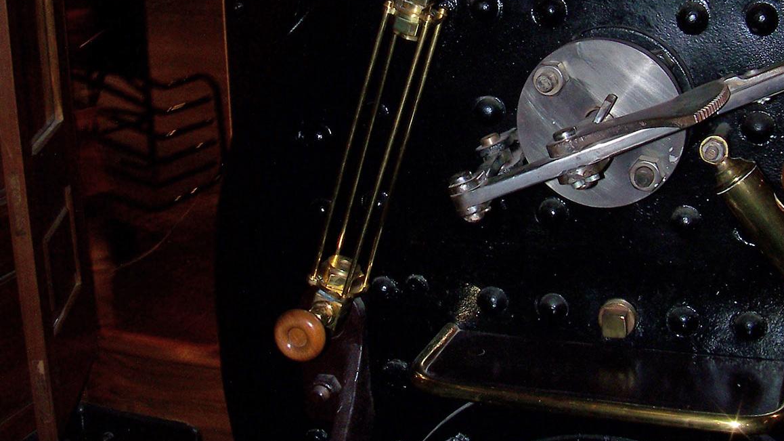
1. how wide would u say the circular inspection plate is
0.15 metres
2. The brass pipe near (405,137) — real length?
0.27 metres
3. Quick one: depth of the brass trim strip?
1.32 metres
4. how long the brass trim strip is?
0.33 metres
